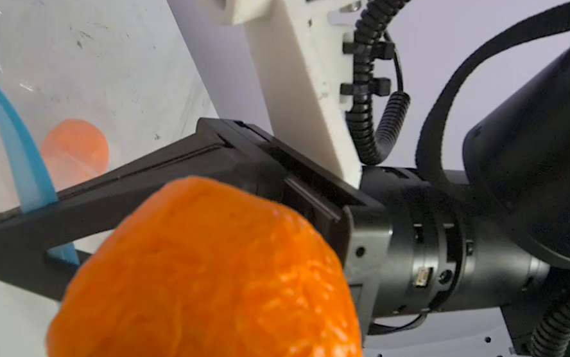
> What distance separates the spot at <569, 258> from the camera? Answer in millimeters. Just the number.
159
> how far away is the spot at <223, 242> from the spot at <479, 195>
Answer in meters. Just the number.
0.123
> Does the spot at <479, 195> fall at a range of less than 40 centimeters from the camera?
yes
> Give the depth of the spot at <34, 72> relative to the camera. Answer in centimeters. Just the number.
39.5
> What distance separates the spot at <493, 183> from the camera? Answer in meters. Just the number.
0.160
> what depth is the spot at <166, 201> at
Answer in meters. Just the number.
0.076
